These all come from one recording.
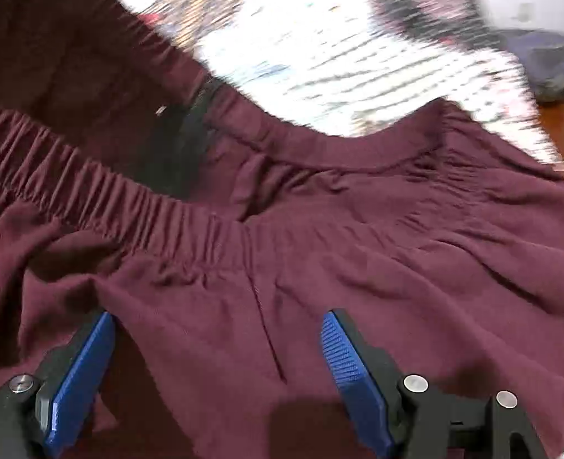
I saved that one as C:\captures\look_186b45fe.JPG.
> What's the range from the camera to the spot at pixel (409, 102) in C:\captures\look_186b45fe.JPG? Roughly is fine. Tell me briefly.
It's about 38 cm away.
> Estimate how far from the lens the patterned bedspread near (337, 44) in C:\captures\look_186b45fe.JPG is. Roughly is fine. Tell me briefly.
I'd estimate 43 cm.
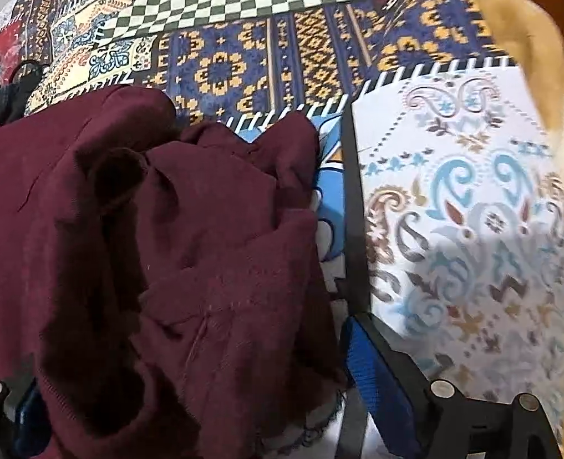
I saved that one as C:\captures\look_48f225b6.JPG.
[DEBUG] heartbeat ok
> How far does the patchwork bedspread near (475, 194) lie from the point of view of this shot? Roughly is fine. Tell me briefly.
Approximately 12 cm.
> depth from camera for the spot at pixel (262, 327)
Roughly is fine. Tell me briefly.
The camera is 9 cm from the spot at pixel (262, 327).
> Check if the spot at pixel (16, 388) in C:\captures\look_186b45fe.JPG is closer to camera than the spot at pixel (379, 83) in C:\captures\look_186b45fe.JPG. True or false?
true
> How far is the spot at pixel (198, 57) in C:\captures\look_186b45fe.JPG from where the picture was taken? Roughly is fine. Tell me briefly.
Looks like 45 cm.
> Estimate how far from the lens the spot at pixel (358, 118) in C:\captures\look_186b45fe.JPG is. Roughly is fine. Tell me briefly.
I'd estimate 34 cm.
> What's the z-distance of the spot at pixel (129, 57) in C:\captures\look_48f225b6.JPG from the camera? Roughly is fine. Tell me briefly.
Somewhere near 26 cm.
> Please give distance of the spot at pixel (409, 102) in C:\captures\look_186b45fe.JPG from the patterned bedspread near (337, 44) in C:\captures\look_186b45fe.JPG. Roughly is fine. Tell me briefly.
Around 14 cm.
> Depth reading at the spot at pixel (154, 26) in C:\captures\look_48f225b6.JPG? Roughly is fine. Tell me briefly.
Somewhere near 28 cm.
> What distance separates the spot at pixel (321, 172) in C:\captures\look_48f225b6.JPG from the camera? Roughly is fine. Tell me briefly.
Looks like 16 cm.
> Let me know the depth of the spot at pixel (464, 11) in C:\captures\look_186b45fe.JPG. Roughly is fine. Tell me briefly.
43 cm.
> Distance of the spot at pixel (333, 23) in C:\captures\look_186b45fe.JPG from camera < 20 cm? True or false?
false
